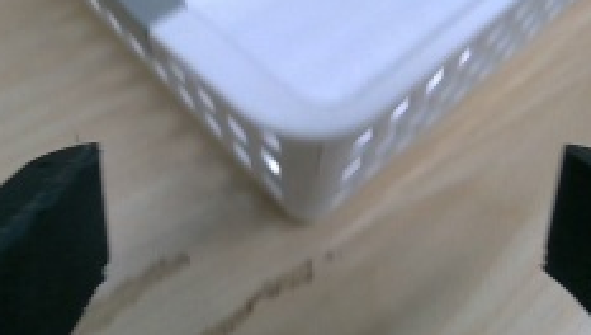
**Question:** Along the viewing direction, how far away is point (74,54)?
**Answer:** Approx. 20.4 centimeters

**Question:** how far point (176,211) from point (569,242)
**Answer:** Approx. 12.0 centimeters

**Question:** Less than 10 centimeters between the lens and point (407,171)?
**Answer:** No

